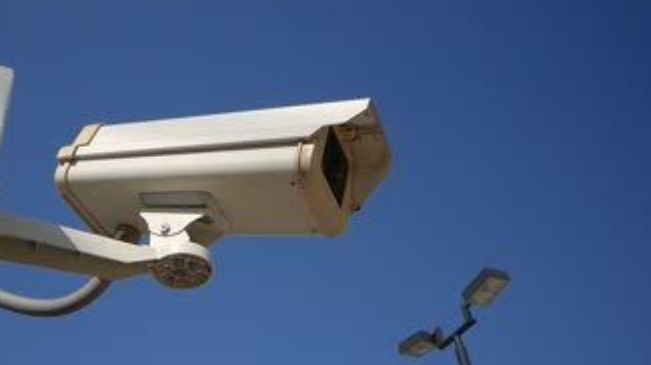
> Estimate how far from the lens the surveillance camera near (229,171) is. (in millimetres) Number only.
1167
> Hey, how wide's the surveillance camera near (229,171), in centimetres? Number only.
12.2
